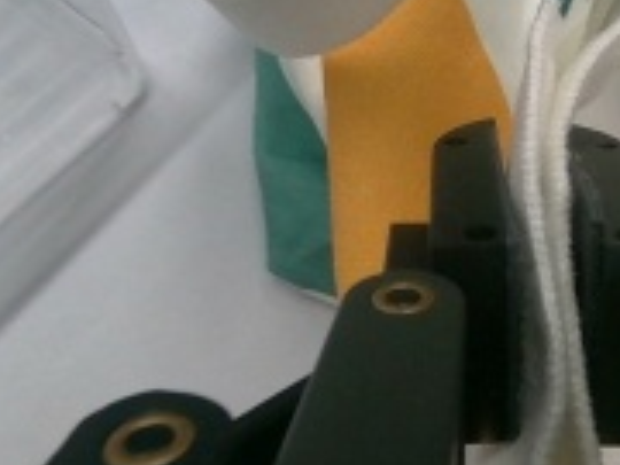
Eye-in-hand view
Determine whether point (x=125, y=98) or point (x=463, y=74) is closer to the camera. Answer in a sentence. Point (x=463, y=74) is nearer.
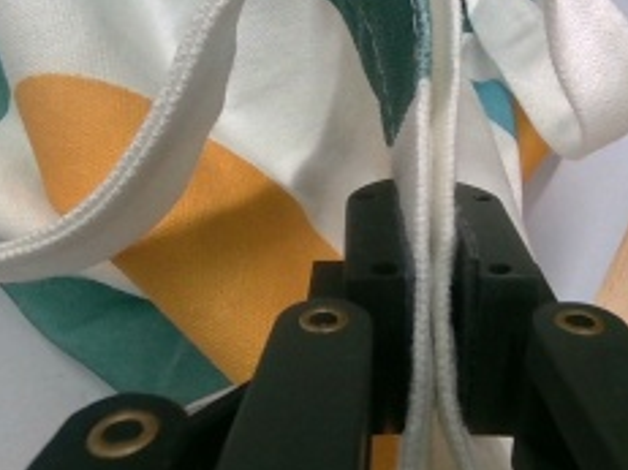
Determine whether point (x=466, y=414) or point (x=145, y=433) is closer to the camera. Answer in a sentence. Point (x=145, y=433) is nearer.
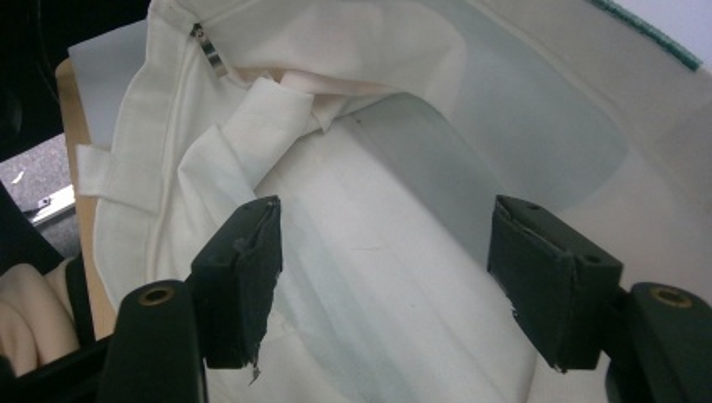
Determine whether point (x=32, y=365) or point (x=452, y=314) is closer to the camera. Answer in a sentence. Point (x=452, y=314) is nearer.
